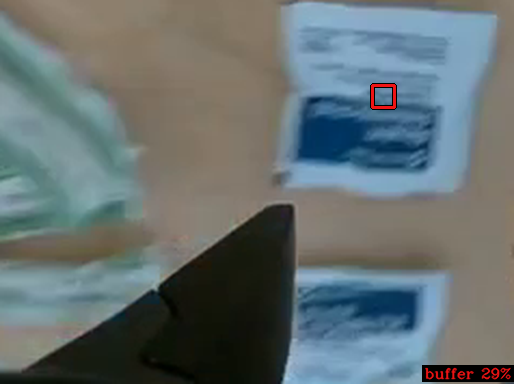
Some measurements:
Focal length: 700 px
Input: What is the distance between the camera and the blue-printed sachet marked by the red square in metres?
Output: 0.174
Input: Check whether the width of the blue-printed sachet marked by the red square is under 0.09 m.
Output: Yes.
